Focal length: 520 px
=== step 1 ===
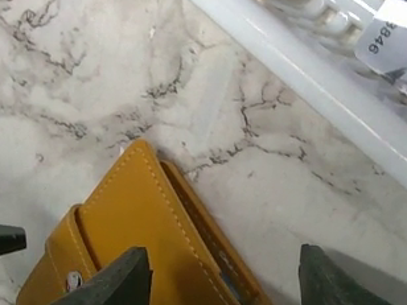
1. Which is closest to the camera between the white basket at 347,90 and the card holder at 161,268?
the white basket
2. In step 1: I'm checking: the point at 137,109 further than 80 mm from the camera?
yes
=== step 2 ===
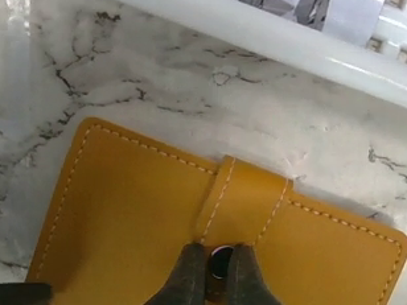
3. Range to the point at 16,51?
roughly 161 mm
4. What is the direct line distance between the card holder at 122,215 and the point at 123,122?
roughly 28 mm
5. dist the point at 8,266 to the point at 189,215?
roughly 66 mm
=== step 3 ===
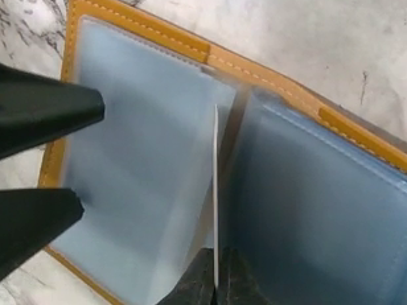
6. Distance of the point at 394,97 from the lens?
roughly 130 mm
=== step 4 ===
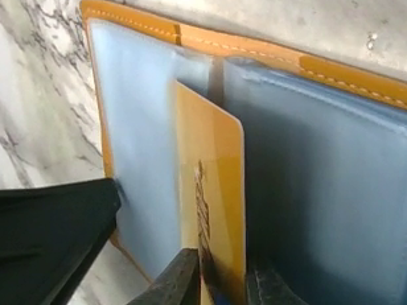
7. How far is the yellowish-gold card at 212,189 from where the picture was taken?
roughly 136 mm
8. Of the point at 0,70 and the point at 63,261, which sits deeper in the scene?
the point at 0,70
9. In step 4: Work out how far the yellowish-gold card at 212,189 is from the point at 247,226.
roughly 18 mm
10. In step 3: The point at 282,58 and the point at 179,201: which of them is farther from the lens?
the point at 179,201
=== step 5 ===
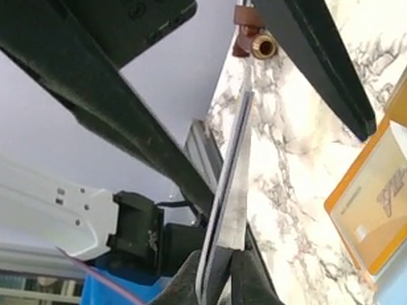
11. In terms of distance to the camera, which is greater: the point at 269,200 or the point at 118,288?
the point at 118,288
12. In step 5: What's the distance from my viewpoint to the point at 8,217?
roughly 480 mm
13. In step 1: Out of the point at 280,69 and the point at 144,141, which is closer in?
the point at 280,69
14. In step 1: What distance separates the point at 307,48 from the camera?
roughly 108 mm
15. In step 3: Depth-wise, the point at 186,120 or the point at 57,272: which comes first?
the point at 186,120
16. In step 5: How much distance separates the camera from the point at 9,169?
roughly 475 mm
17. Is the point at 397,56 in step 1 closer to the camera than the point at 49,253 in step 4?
yes
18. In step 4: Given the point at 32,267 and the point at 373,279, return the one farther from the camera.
the point at 32,267
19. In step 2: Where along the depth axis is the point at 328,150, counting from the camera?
roughly 154 mm
